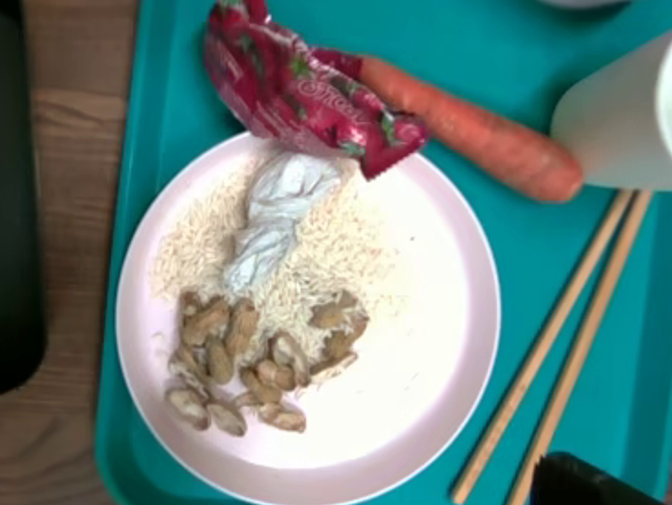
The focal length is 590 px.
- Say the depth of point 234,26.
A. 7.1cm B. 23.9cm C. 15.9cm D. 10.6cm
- B
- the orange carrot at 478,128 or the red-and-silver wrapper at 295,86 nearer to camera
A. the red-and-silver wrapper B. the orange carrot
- A
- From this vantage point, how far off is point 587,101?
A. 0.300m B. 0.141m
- A
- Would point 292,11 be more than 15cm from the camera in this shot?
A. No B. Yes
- B
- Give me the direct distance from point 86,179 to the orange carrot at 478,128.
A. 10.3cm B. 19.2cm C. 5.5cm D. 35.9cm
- B
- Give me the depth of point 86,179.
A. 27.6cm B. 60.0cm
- A
